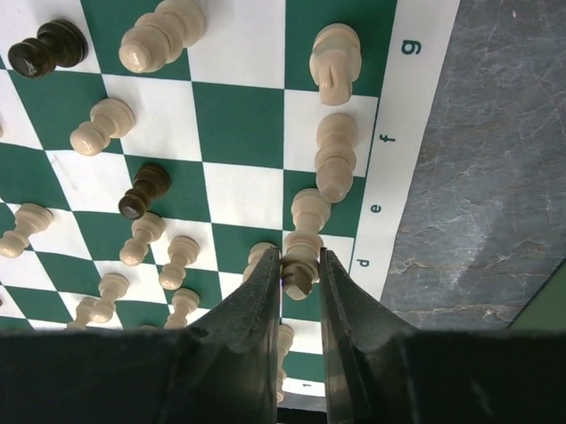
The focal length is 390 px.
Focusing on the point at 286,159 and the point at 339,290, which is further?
the point at 286,159

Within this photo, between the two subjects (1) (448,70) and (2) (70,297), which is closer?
(1) (448,70)

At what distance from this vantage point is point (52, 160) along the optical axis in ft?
0.62

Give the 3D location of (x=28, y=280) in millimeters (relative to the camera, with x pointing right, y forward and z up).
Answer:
(-162, 254, -44)

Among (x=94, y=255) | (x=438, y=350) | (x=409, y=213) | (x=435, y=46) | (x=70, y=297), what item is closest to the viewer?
(x=438, y=350)

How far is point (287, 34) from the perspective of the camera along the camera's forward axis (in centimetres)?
13.7

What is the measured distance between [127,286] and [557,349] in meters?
0.24

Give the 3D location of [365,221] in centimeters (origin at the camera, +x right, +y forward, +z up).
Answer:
(4.0, 18.5, -0.5)

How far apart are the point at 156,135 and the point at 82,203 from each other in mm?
65

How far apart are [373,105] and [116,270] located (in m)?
0.18

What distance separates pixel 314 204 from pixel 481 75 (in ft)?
0.27

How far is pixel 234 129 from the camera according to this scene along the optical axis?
0.16 metres

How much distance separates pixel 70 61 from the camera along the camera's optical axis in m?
0.15

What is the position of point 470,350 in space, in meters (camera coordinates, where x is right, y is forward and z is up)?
(0.016, 0.032, -0.012)

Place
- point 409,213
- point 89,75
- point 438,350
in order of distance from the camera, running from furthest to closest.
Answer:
point 409,213 → point 89,75 → point 438,350

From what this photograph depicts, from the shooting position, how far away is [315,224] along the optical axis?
15.5 centimetres

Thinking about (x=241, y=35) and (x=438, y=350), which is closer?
(x=438, y=350)

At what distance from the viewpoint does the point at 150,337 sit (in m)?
0.04

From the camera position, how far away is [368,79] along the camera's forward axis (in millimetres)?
143

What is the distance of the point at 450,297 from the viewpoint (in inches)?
8.38

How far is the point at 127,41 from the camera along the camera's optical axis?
0.352ft

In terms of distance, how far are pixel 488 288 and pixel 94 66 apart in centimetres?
21.8

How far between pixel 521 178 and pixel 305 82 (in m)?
0.10
